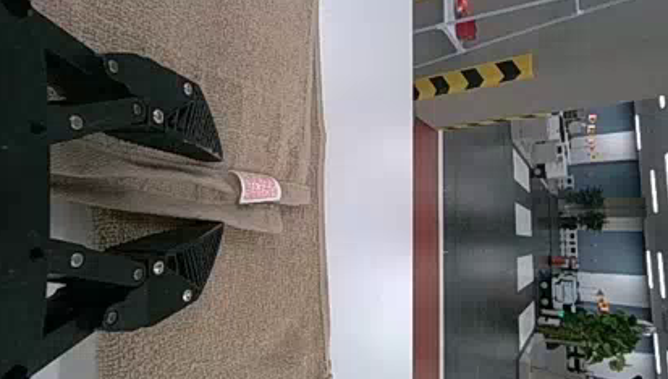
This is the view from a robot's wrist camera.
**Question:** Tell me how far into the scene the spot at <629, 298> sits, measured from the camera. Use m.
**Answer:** ~11.04 m

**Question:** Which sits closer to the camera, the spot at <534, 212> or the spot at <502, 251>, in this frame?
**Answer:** The spot at <502, 251>

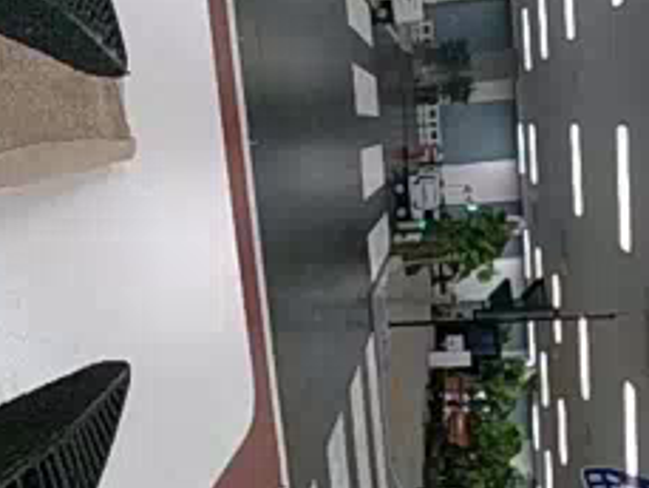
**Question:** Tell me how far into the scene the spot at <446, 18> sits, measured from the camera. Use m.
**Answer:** ~11.25 m

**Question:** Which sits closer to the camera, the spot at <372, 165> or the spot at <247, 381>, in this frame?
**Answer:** The spot at <247, 381>

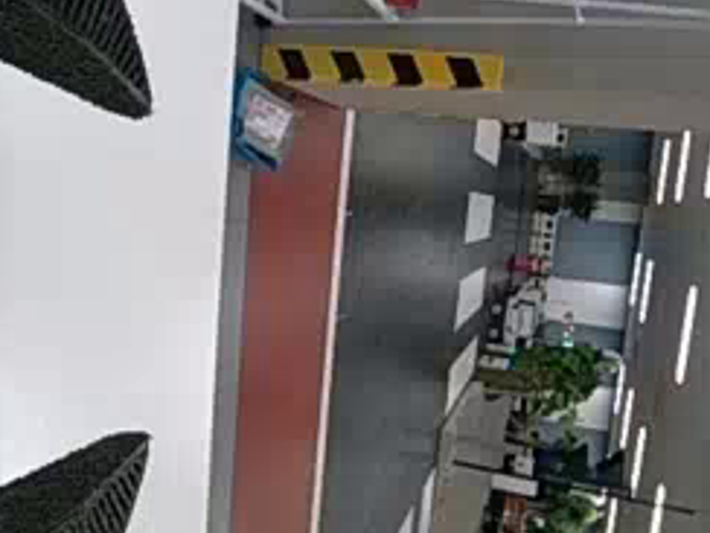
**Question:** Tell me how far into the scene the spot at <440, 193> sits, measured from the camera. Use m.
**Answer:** ~5.21 m

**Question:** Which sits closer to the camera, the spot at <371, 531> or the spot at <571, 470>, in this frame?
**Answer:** The spot at <371, 531>

